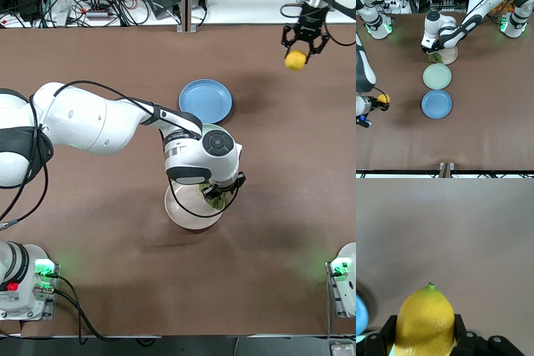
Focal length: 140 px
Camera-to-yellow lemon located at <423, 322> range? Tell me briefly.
It's about 13.0 cm away.
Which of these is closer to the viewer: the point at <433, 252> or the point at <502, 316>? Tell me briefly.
The point at <433, 252> is closer.
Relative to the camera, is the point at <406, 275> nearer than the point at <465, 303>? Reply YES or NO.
YES
